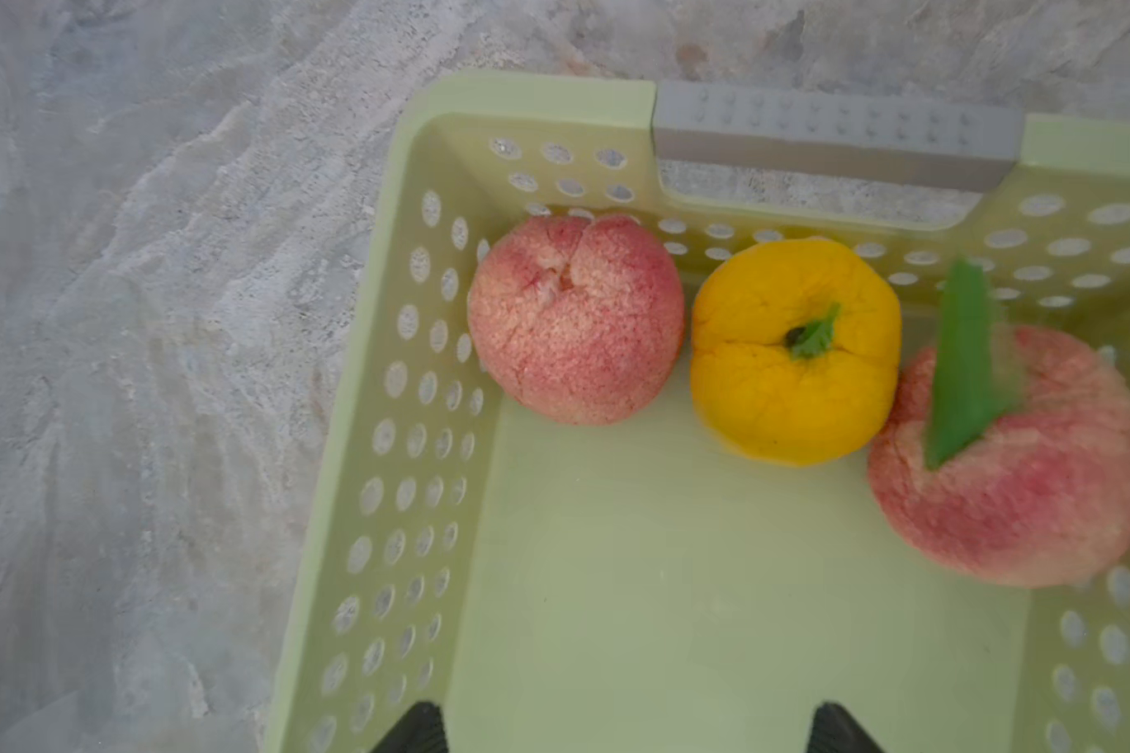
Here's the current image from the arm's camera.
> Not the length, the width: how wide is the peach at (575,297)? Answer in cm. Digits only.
6.4
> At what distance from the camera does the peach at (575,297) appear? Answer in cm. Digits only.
16.0
